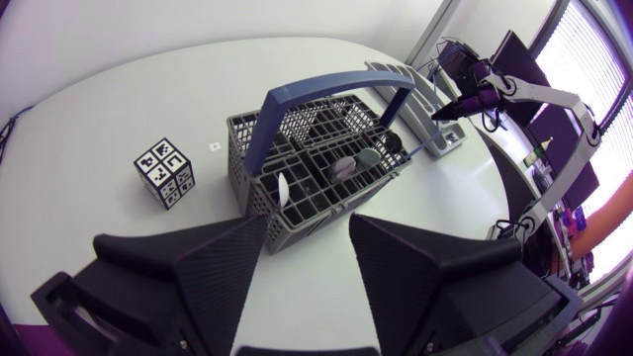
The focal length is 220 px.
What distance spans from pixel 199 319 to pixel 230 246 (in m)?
0.028

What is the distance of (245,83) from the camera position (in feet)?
1.566

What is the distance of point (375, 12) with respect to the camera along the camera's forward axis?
0.835 m

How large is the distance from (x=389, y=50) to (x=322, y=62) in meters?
0.770

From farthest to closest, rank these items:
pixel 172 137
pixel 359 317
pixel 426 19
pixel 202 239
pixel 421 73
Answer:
pixel 421 73, pixel 426 19, pixel 172 137, pixel 359 317, pixel 202 239

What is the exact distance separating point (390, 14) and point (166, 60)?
1014 millimetres

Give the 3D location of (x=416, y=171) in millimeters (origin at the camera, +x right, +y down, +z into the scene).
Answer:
(258, 24, 482)

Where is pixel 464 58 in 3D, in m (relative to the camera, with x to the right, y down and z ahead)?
(0.977, -0.637, 1.033)

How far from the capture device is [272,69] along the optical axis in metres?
0.541

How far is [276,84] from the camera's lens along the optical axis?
1.664 feet

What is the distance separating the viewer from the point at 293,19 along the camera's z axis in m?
0.666

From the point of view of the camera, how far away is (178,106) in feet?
1.245

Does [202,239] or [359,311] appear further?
[359,311]

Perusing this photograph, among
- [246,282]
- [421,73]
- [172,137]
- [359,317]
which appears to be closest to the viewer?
[246,282]

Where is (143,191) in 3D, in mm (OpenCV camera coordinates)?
(-243, 45, 269)

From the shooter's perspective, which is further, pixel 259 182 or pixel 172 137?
pixel 172 137

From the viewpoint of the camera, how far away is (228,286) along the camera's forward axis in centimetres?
6.4

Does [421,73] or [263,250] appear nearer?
[263,250]

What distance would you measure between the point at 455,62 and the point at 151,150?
1559mm

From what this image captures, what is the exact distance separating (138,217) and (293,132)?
250mm

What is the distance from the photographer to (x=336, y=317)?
253 mm

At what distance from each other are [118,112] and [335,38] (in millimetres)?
849

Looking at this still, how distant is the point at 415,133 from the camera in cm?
56.3
